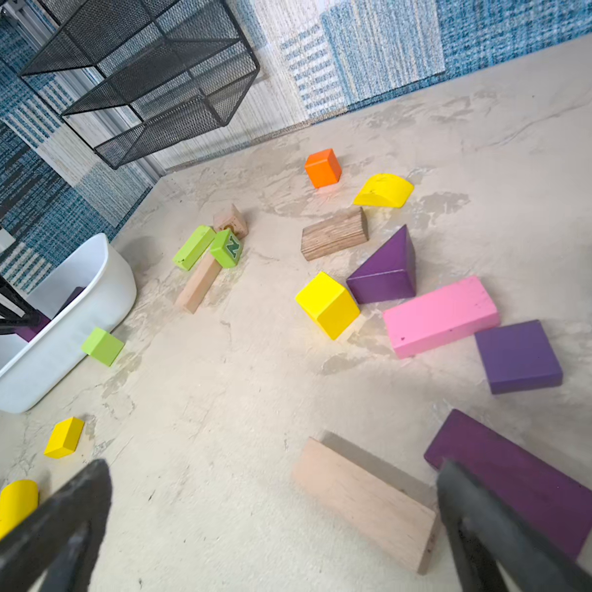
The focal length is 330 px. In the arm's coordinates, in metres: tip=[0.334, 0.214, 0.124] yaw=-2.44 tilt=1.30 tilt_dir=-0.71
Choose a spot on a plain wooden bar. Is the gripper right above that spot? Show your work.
Plain wooden bar: at (365, 504)
Where the gripper would land: (382, 550)
Offset right in the image ≈ -0.004 m
Offset up in the image ≈ 0.018 m
Image right, in the arm's axes = (cos(yaw), sin(yaw)) = (cos(-2.44), sin(-2.44)) = (-0.764, -0.645)
Image up, in the arm's axes = (-sin(yaw), cos(yaw)) = (0.645, -0.764)
Move = offset right × image right + offset up × image up = -0.004 × (-0.764, -0.645) + 0.018 × (0.645, -0.764) = (0.015, -0.011) m
Goal = tip + move = (0.334, 0.214) + (0.015, -0.011) = (0.349, 0.203) m
Length of the move = √(0.015² + (-0.011)²) = 0.019 m
Lined up (within 0.02 m)? 0.019 < 0.02, so yes
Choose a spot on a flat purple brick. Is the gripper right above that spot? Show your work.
Flat purple brick: at (525, 471)
Where the gripper would land: (382, 550)
Offset right in the image ≈ 0.069 m
Offset up in the image ≈ 0.021 m
Image right, in the arm's axes = (cos(yaw), sin(yaw)) = (cos(-2.44), sin(-2.44)) = (-0.764, -0.645)
Image up, in the arm's axes = (-sin(yaw), cos(yaw)) = (0.645, -0.764)
Move = offset right × image right + offset up × image up = 0.069 × (-0.764, -0.645) + 0.021 × (0.645, -0.764) = (-0.039, -0.061) m
Goal = tip + move = (0.334, 0.214) + (-0.039, -0.061) = (0.295, 0.153) m
Length of the move = √((-0.039)² + (-0.061)²) = 0.072 m
Lined up (within 0.02 m)? 0.072 ≥ 0.02, so no
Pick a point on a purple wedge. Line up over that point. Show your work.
Purple wedge: at (384, 272)
Where the gripper would land: (382, 550)
Offset right in the image ≈ 0.040 m
Offset up in the image ≈ 0.139 m
Image right, in the arm's axes = (cos(yaw), sin(yaw)) = (cos(-2.44), sin(-2.44)) = (-0.764, -0.645)
Image up, in the arm's axes = (-sin(yaw), cos(yaw)) = (0.645, -0.764)
Move = offset right × image right + offset up × image up = 0.040 × (-0.764, -0.645) + 0.139 × (0.645, -0.764) = (0.059, -0.132) m
Goal = tip + move = (0.334, 0.214) + (0.059, -0.132) = (0.393, 0.082) m
Length of the move = √(0.059² + (-0.132)²) = 0.145 m
Lined up before moving (within 0.02 m)? 0.145 ≥ 0.02, so no
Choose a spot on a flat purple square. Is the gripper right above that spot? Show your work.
Flat purple square: at (519, 356)
Where the gripper would land: (382, 550)
Offset right in the image ≈ 0.088 m
Offset up in the image ≈ 0.067 m
Image right, in the arm's axes = (cos(yaw), sin(yaw)) = (cos(-2.44), sin(-2.44)) = (-0.764, -0.645)
Image up, in the arm's axes = (-sin(yaw), cos(yaw)) = (0.645, -0.764)
Move = offset right × image right + offset up × image up = 0.088 × (-0.764, -0.645) + 0.067 × (0.645, -0.764) = (-0.024, -0.108) m
Goal = tip + move = (0.334, 0.214) + (-0.024, -0.108) = (0.310, 0.106) m
Length of the move = √((-0.024)² + (-0.108)²) = 0.111 m
Lined up (within 0.02 m)? 0.111 ≥ 0.02, so no
